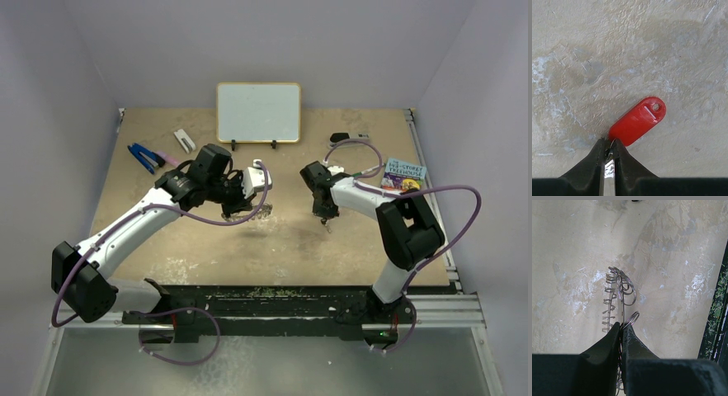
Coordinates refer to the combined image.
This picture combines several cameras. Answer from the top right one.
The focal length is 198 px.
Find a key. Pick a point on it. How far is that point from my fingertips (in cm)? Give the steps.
Where the fingertips would meet: at (612, 143), depth ≈ 15.0 cm
Key: at (638, 120), depth ≈ 14.1 cm
Ahead = object depth − fingertip depth = 14.1 − 15.0 = -0.9 cm
Right of the fingertips ≈ 1.9 cm
Down from the fingertips ≈ -1.8 cm
Total distance = √(ahead² + right² + down²) = √((-0.9)² + 1.9² + (-1.8)²) = 2.8 cm
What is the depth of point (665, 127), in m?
0.154
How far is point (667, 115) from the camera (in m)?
0.149
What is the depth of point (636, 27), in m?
0.119
